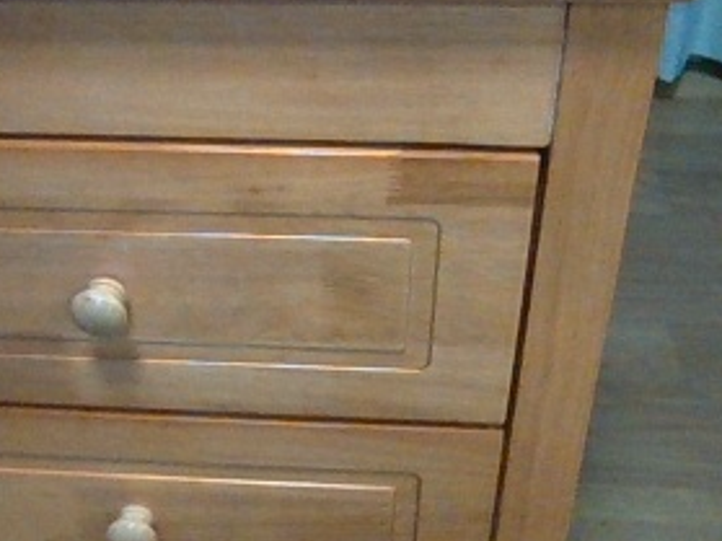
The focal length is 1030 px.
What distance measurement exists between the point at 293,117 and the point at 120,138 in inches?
2.93

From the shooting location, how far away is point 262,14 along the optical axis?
0.388 m

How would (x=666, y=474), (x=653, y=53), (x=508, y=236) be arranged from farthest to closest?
1. (x=666, y=474)
2. (x=508, y=236)
3. (x=653, y=53)

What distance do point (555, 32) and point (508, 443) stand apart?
21.3 centimetres

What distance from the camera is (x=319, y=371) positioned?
0.483 meters

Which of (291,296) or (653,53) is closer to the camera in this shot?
(653,53)

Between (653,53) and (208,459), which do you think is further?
(208,459)

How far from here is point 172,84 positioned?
0.405 meters

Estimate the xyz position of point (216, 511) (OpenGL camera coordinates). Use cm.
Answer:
(-7.6, -12.5, -53.9)

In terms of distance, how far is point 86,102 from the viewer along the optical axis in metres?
0.410

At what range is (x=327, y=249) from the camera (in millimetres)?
445

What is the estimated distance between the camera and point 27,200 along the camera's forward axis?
434 millimetres

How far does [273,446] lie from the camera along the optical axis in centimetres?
51.2

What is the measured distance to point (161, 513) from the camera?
541 millimetres

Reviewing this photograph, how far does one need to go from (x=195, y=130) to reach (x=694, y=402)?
0.628 metres

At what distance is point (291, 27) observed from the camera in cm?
39.0

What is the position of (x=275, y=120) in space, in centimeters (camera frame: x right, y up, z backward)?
(-3.5, 6.1, -41.4)

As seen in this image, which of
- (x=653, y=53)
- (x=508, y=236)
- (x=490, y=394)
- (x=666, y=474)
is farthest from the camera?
(x=666, y=474)

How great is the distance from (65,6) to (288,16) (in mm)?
86

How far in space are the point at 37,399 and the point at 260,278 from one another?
13.6 centimetres

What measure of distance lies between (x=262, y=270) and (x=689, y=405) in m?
0.568

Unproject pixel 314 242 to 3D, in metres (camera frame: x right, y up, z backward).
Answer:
(-0.021, 0.012, -0.443)

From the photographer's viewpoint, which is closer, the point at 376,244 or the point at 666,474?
the point at 376,244
